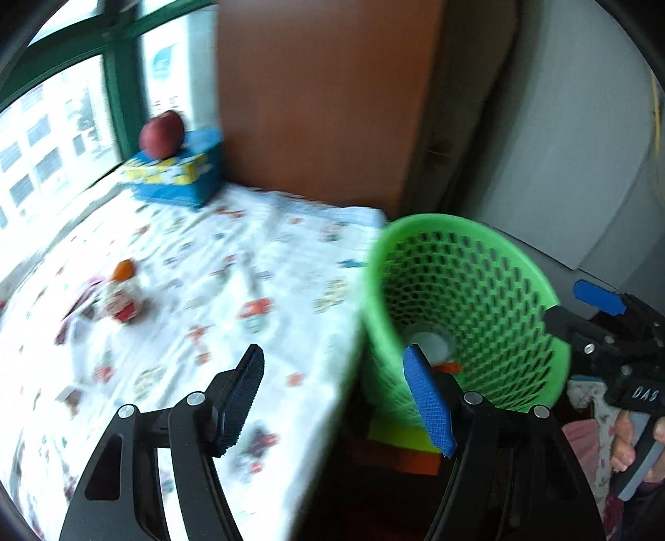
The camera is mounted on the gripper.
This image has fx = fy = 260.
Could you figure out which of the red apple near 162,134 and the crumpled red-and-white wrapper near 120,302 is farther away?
the red apple

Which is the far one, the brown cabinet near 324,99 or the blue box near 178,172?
the blue box

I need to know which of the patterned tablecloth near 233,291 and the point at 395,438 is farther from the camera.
the point at 395,438

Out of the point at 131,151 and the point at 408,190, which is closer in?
the point at 408,190

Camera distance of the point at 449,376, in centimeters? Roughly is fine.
8 cm

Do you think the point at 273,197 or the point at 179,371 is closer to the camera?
the point at 179,371

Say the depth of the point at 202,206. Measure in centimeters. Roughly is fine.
38 cm

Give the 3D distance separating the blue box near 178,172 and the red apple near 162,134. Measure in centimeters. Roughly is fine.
9 cm

